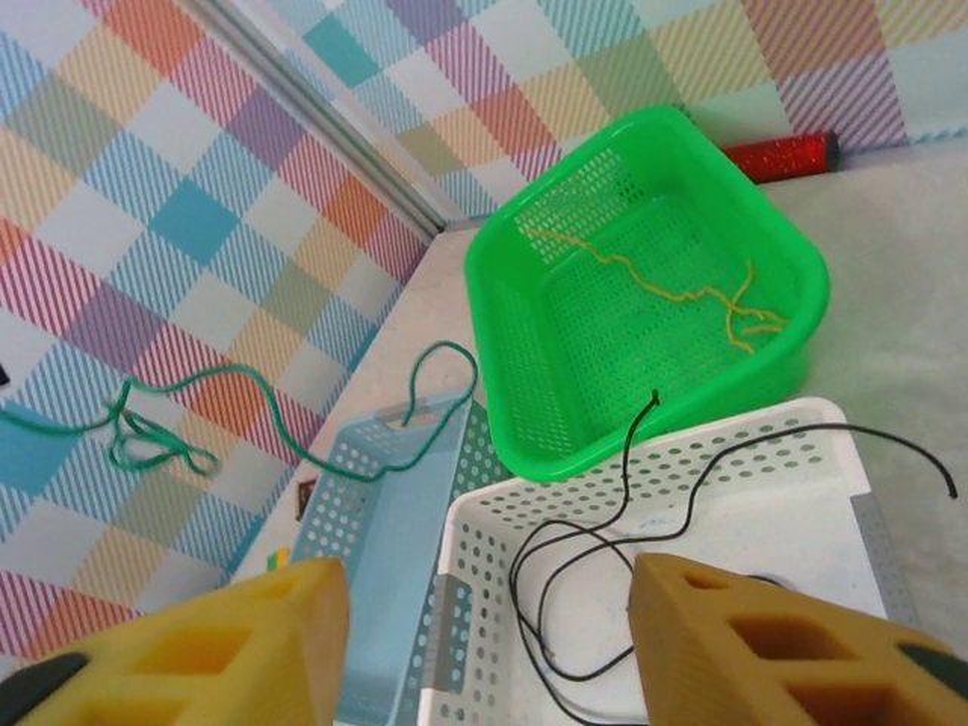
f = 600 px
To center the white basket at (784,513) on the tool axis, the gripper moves 20.5 cm to the right and 19.4 cm down.
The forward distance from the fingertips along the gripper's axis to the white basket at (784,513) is 24.7 cm.
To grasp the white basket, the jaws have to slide right.
